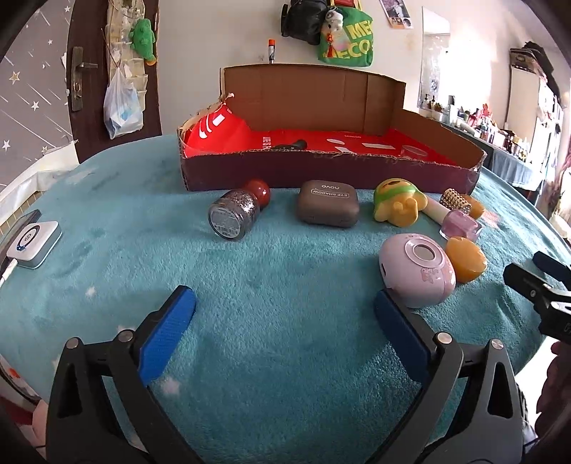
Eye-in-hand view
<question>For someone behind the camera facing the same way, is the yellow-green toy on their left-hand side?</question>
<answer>no</answer>
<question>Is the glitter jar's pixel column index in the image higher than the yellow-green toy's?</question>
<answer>no</answer>
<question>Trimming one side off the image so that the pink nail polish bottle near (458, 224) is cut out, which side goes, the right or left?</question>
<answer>right</answer>
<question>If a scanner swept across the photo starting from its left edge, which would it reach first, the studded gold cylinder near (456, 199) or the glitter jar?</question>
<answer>the glitter jar</answer>
